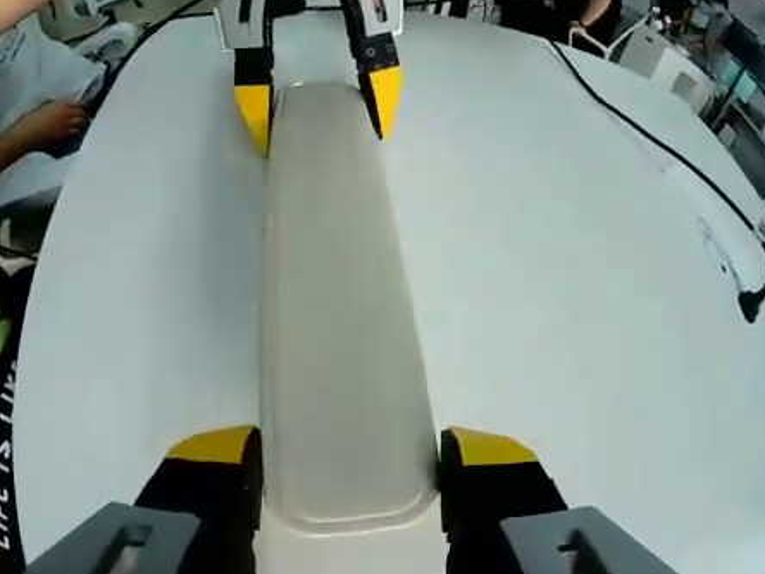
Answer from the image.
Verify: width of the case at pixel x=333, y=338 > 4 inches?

no

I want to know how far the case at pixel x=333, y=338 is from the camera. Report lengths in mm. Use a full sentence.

From the viewpoint of this photo, the case at pixel x=333, y=338 is 122 millimeters away.

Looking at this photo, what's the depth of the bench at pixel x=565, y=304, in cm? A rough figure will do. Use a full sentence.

Seen from the camera, the bench at pixel x=565, y=304 lies at a depth of 19 centimeters.

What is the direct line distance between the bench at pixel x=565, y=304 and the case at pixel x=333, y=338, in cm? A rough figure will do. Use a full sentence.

Going straight from the bench at pixel x=565, y=304 to the case at pixel x=333, y=338 covers 15 centimeters.

